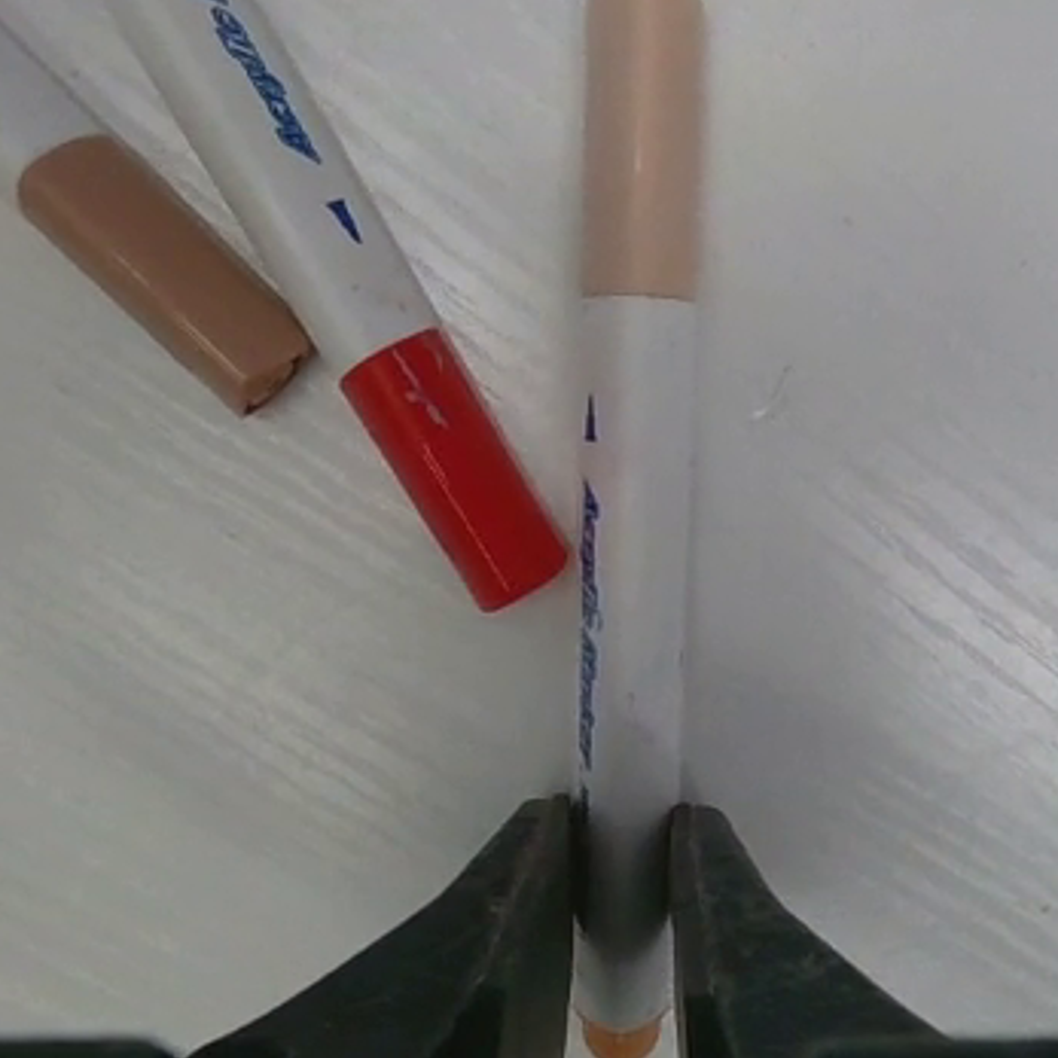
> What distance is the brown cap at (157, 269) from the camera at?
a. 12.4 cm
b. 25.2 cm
a
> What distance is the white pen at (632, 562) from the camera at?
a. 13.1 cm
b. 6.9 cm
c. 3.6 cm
a
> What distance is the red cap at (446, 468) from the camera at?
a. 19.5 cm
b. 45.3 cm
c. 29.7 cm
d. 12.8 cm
d
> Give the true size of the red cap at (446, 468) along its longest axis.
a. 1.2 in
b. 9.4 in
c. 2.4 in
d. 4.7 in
a
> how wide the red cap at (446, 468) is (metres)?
0.011 m
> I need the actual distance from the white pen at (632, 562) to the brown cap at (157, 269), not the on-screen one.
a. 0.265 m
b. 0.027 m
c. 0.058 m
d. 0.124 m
c
